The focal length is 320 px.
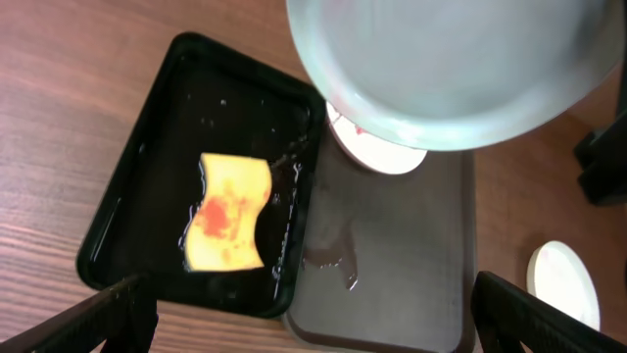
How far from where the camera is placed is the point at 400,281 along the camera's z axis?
1.369 ft

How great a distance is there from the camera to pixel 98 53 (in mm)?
328

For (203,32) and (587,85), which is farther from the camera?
(203,32)

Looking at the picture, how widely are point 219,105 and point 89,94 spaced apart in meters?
0.127

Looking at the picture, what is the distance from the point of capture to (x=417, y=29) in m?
0.202

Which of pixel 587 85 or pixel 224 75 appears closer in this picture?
pixel 587 85

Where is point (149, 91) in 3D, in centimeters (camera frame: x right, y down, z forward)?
(-16.1, -8.4, 30.8)

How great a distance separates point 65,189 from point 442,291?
0.459 m

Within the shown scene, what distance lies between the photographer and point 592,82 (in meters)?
0.170

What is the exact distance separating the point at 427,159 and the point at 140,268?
1.373ft

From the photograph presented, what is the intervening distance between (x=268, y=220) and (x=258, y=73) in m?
0.172

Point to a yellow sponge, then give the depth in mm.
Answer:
(228, 212), 311 mm

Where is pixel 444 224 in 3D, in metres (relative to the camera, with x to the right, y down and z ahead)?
(0.197, 0.071, 0.483)

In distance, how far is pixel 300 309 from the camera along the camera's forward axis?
348 millimetres

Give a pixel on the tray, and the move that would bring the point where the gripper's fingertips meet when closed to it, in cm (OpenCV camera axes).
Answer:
(411,244), offset (13.7, 6.0, 34.8)

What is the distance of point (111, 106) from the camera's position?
320mm

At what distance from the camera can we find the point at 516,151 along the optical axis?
0.630 meters

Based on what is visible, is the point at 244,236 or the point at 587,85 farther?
the point at 244,236

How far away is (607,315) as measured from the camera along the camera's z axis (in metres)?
0.613
